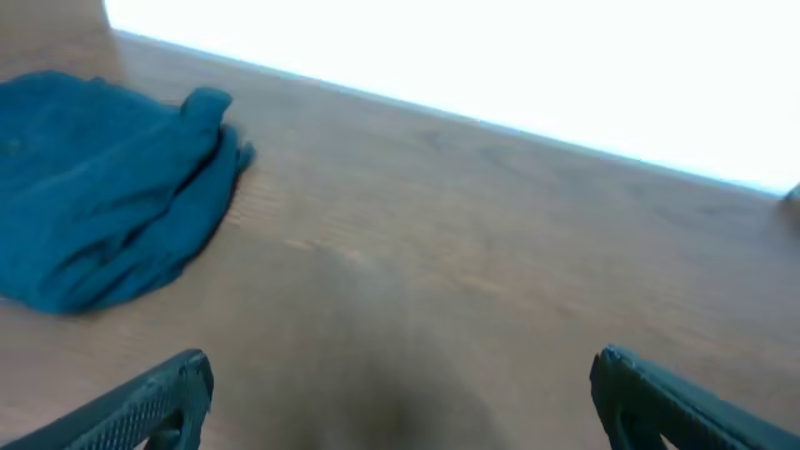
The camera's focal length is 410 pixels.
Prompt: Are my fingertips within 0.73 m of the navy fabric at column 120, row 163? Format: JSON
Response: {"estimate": true}

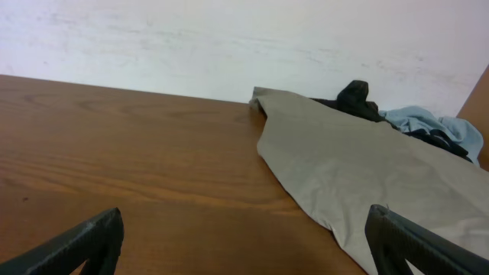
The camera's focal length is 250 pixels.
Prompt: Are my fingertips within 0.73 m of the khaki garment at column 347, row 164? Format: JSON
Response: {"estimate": true}

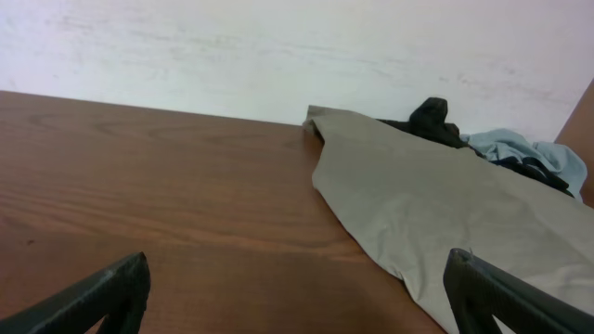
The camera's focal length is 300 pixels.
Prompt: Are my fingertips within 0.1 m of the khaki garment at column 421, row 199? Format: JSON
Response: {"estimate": false}

